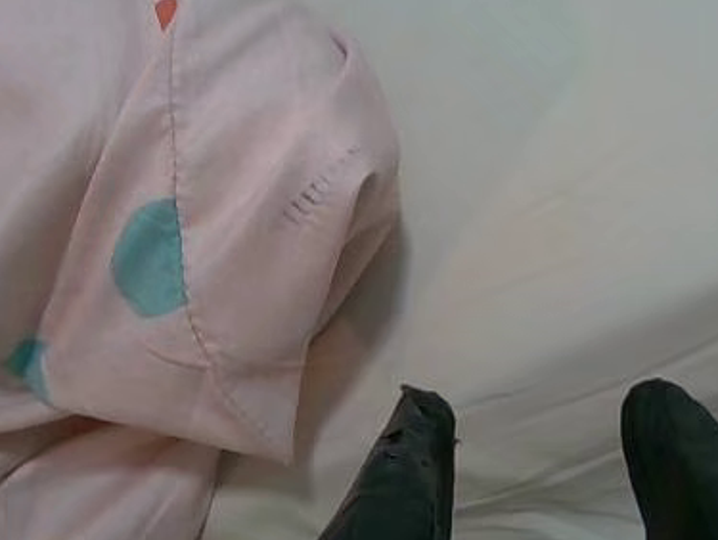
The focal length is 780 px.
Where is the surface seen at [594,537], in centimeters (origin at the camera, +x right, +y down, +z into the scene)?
(8.5, 9.8, 27.0)

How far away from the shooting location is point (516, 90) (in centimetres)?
29.3

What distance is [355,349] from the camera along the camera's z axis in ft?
0.860

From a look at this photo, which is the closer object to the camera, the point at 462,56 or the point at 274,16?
the point at 274,16

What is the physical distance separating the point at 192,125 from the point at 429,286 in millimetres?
95

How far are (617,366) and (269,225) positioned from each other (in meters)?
0.113

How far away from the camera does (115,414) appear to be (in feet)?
0.753

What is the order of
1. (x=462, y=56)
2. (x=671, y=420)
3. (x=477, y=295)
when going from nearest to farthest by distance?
(x=671, y=420) < (x=477, y=295) < (x=462, y=56)

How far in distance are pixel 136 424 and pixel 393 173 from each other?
0.336 feet

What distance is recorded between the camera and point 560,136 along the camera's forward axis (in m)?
0.273

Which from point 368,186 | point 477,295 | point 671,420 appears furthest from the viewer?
point 477,295

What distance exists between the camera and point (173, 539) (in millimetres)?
269

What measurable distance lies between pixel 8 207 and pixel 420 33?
18.6 centimetres

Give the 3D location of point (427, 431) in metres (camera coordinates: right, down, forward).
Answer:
(0.008, 0.020, 0.094)

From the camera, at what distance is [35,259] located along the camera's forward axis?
0.221 metres

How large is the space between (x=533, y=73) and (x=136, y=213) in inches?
6.18

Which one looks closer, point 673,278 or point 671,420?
point 671,420

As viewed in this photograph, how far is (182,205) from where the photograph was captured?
0.213m

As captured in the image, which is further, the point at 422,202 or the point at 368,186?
the point at 422,202

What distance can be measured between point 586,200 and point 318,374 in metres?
0.106

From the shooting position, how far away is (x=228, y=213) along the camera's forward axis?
211mm

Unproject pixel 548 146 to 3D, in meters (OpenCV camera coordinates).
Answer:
(0.066, -0.043, 0.273)

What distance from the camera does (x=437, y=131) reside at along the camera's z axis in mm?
302
